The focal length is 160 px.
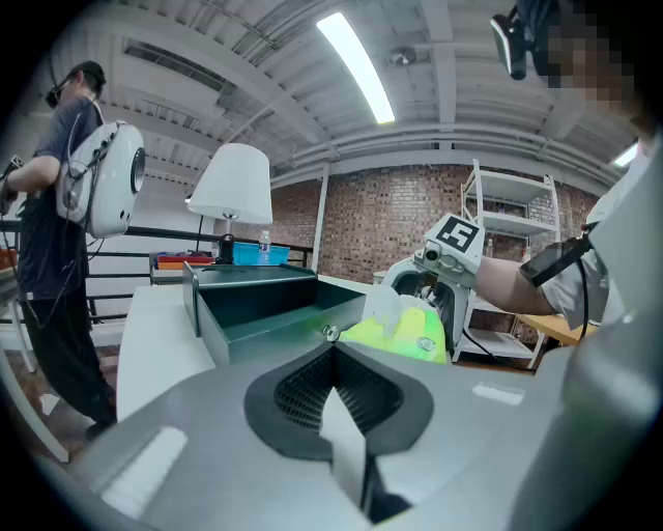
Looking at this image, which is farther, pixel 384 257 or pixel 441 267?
pixel 384 257

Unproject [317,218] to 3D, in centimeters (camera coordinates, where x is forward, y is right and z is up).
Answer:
(277.3, -26.0, 82.5)

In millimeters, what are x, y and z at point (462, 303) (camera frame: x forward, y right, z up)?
(167, 172, -52)

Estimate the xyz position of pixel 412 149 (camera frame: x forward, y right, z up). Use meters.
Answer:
(2.037, 1.315, 1.848)

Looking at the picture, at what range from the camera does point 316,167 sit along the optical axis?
2801 millimetres

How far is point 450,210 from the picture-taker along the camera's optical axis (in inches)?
69.08

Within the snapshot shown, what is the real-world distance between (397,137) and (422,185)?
0.797 meters

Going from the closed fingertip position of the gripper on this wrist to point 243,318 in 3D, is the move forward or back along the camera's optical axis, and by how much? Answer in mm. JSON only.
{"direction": "forward", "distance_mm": 97}

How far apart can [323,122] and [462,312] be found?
9.883ft

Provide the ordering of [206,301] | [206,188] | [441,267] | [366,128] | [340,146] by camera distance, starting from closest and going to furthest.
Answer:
[206,301]
[441,267]
[206,188]
[366,128]
[340,146]

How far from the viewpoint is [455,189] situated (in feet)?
5.605

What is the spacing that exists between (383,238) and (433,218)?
753 mm

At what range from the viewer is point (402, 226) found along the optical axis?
2.084m

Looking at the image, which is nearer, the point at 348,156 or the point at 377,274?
the point at 377,274

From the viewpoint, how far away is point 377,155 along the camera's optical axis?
2284mm

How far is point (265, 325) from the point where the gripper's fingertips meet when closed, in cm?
16.0

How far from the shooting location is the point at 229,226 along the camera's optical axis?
359 millimetres

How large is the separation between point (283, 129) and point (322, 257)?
8.117 ft

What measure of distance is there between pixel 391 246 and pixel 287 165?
3040mm

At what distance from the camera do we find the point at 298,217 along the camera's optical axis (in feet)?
10.119

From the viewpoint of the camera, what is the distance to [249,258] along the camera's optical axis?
2.692ft

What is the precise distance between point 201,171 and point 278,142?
242.7 cm

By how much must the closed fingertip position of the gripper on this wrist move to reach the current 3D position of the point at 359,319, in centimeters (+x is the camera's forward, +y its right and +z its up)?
(16.6, 4.4, -5.1)

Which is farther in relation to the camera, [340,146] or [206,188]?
[340,146]

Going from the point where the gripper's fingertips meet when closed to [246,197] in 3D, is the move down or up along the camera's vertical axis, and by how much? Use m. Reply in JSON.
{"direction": "up", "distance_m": 0.190}

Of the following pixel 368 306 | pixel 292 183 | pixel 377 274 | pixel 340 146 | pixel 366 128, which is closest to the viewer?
pixel 368 306

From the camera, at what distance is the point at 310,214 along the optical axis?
2938 millimetres
